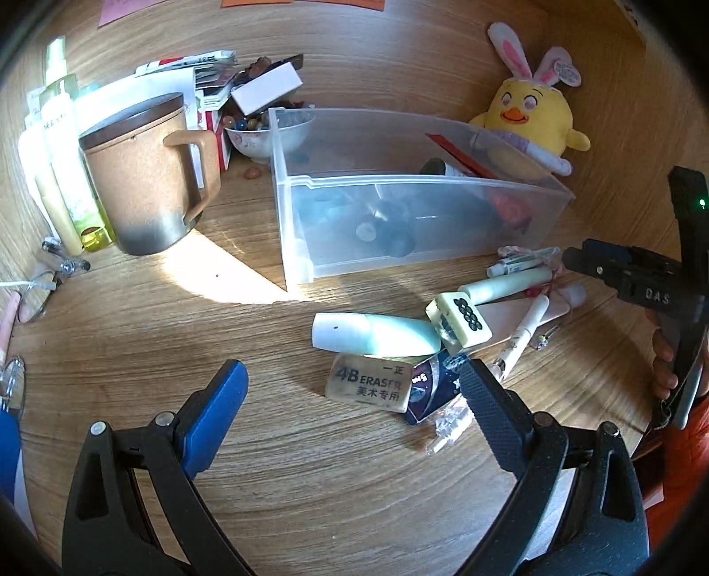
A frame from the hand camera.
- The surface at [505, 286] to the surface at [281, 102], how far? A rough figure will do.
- 0.30 m.
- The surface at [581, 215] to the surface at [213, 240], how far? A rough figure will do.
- 0.52 m.
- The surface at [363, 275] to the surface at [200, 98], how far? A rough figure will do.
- 0.22 m.
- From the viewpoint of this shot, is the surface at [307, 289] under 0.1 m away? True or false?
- False.
